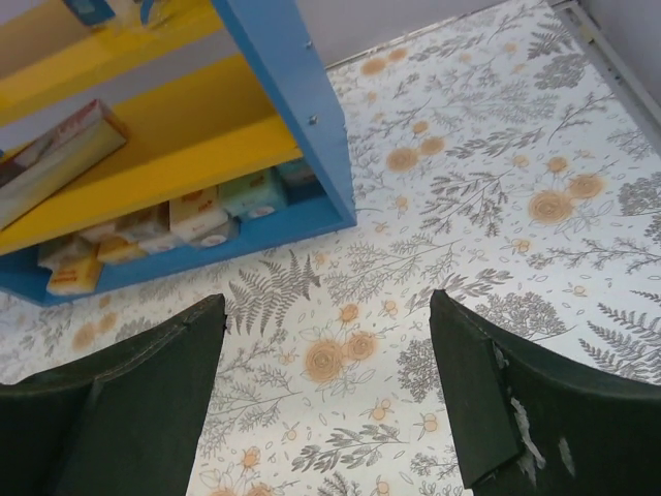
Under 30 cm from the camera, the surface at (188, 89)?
No.
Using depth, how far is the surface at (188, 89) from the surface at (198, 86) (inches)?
The distance is about 0.6 in.
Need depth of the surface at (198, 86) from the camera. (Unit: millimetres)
493 mm from the camera.
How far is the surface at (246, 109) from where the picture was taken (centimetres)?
Roughly 43.6 cm from the viewpoint.
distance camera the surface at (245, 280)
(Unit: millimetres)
Somewhere near 507 mm.
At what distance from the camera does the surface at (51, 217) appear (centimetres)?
It's about 46.9 cm away.
